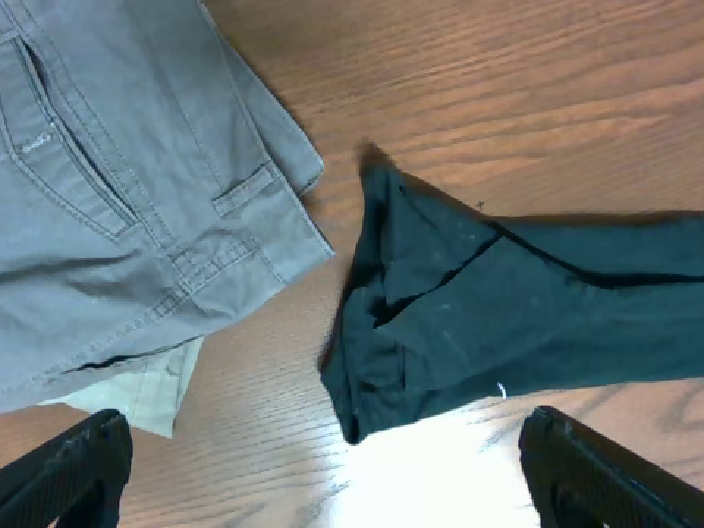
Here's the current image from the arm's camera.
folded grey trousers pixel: (60, 191)
